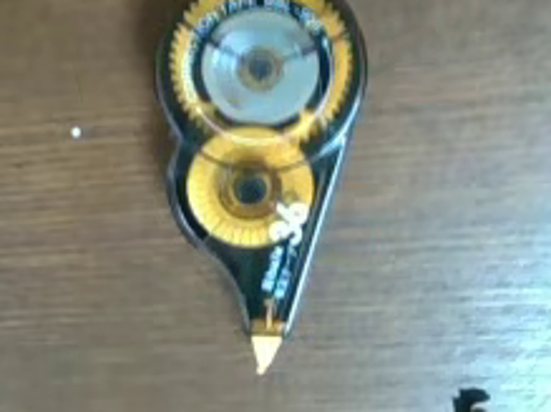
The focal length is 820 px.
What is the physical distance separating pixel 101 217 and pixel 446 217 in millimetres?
85

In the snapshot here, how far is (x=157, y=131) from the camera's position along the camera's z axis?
0.644 feet

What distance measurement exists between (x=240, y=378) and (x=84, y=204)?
0.061 metres

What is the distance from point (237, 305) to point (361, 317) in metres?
0.031

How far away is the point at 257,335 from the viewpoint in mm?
205

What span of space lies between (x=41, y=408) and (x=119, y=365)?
0.026m

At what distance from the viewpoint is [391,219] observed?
0.666ft

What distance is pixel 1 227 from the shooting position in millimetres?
204

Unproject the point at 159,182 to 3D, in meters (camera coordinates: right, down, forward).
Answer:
(-0.029, -0.006, 0.200)

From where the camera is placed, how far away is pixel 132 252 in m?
0.206

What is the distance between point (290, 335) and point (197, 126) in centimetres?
6.2

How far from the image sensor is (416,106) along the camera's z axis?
194 millimetres

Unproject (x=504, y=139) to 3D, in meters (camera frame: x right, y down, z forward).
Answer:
(0.054, -0.016, 0.197)

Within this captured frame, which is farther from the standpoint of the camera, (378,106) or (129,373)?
(129,373)

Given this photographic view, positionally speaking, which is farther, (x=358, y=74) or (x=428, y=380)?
(x=428, y=380)

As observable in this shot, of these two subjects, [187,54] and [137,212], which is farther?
[137,212]

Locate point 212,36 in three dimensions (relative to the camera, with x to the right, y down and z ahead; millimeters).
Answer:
(-14, -38, 179)

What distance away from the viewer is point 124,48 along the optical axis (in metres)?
0.190

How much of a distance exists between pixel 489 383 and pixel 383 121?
7.5cm

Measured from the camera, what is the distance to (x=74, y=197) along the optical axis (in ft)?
0.662

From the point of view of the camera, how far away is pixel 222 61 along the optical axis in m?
0.180
